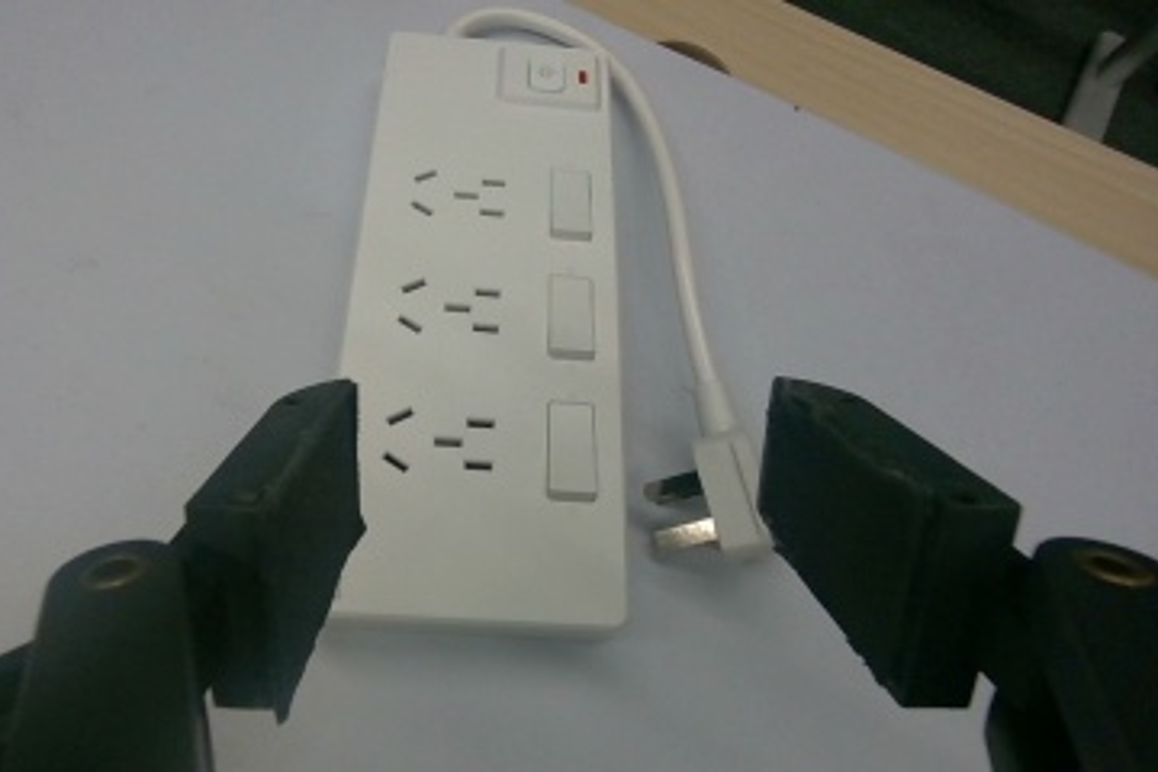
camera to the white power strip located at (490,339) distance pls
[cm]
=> 21.3 centimetres.
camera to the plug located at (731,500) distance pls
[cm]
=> 19.1 centimetres.
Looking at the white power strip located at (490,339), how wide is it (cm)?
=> 8.3 centimetres.
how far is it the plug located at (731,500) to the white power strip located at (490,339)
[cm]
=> 8.3 centimetres.
